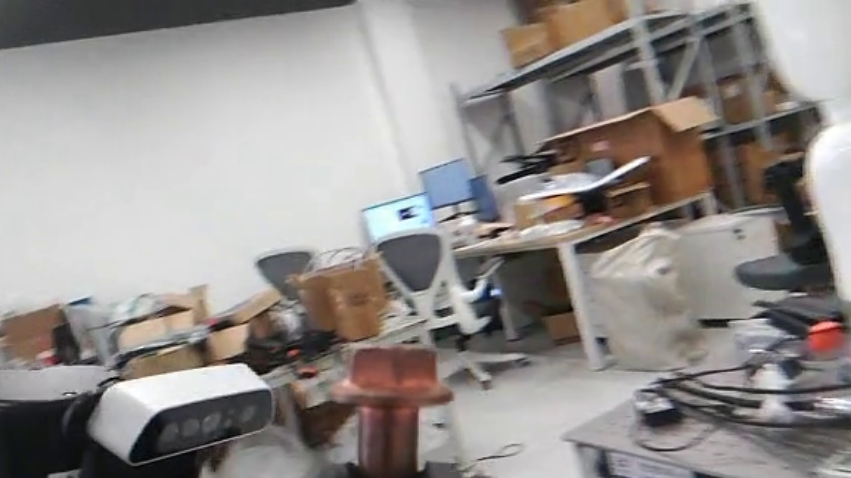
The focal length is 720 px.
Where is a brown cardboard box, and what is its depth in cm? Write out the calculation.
Position in the image: (528, 43)
Edge pixels: (507, 50), (549, 37)
Span in the image = √((549 - 507)² + (50 - 37)²) = 44 px
True span ≈ 24.8 cm
Distance from the camera = focal length × true span / span in the image = 720 × 24.8 / 44 = 405.8 cm
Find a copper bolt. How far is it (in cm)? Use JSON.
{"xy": [394, 379], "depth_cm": 10.6}
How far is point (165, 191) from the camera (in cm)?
367.2
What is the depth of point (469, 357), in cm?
380.9
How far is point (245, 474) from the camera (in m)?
2.581
